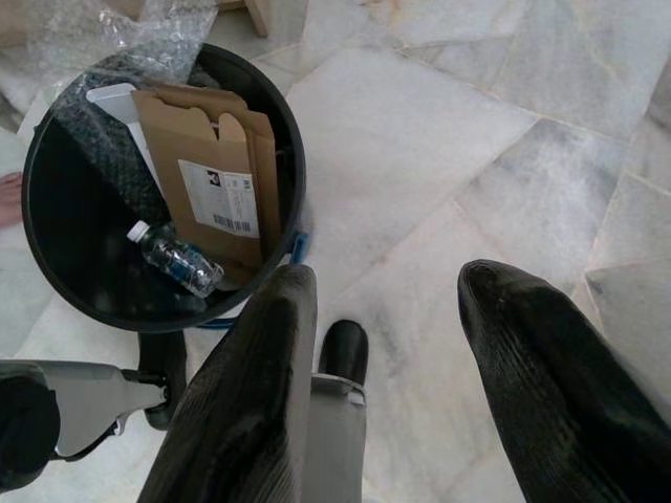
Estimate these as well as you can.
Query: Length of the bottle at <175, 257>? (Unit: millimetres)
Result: 134 mm
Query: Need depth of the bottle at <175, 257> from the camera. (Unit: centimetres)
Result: 54.0 cm
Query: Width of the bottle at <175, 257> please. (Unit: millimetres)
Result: 46 mm
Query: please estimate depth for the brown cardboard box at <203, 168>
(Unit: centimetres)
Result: 47.5 cm
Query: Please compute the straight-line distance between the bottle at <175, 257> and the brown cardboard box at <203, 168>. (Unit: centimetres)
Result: 13.2 cm
